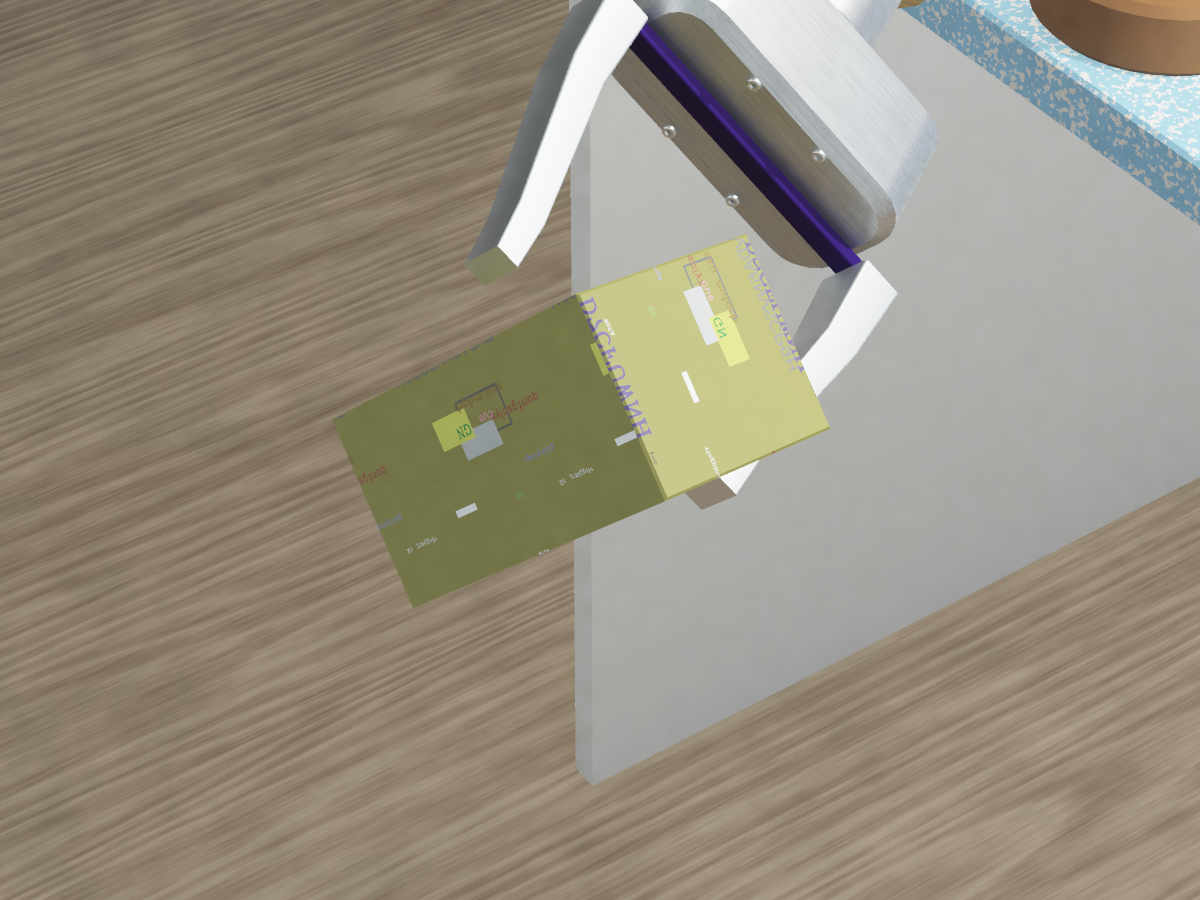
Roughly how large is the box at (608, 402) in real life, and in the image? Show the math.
Physical size ≈ 14.6 cm
Endpoints: (369, 506), (785, 326)
Size in the image = √((785 - 369)² + (506 - 326)²) = 453 px
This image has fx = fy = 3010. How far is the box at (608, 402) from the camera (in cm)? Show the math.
Distance from the camera = focal length × physical size / size in the image = 3010 × 14.6 / 453 = 97.0 cm
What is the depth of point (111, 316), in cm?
239.3
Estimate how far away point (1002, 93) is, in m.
1.855
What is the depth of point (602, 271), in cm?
173.4
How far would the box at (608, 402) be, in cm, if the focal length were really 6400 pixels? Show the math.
Distance from the camera = focal length × physical size / size in the image = 6400 × 14.6 / 453 = 206.3 cm
